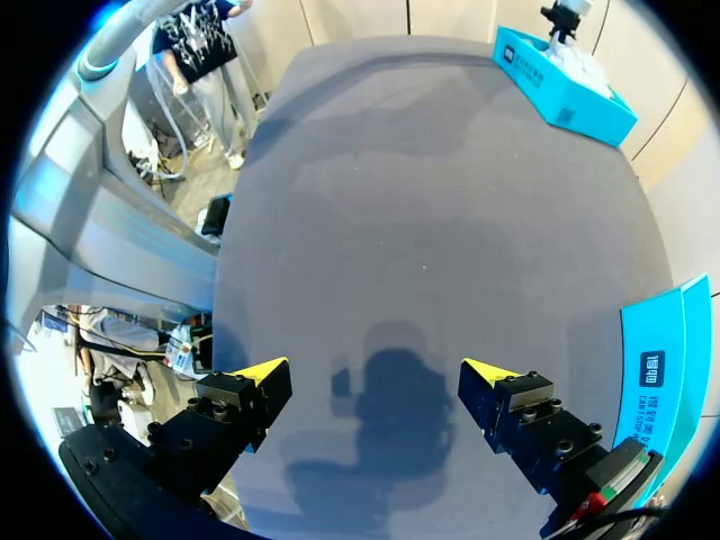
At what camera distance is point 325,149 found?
35.2 cm

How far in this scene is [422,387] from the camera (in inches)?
9.60

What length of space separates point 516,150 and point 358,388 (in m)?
0.448

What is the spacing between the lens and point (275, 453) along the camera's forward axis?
0.759ft

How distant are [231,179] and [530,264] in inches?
70.64

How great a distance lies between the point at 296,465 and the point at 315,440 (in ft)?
0.183

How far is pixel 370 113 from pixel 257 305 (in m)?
0.387

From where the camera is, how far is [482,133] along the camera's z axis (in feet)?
1.099

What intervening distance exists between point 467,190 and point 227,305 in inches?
15.03

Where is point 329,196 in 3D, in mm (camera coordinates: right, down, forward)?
(-67, -116, 323)

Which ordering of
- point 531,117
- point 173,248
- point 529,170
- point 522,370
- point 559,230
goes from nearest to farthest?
point 522,370, point 559,230, point 529,170, point 531,117, point 173,248

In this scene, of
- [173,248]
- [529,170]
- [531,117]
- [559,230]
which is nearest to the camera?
[559,230]

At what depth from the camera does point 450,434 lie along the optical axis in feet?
0.733

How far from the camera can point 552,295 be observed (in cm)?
25.2

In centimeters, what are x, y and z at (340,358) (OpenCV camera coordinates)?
(-4.1, 9.5, 26.2)

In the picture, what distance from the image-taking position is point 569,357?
22.7cm

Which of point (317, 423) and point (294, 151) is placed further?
point (294, 151)

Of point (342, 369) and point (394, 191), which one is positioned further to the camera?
point (394, 191)

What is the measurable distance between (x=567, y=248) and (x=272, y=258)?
43.0cm

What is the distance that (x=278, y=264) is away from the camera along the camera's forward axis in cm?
30.1

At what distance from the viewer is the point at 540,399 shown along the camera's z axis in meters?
0.062

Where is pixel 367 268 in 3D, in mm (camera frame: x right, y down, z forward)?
(-10, -10, 288)

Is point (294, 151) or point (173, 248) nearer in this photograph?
point (294, 151)
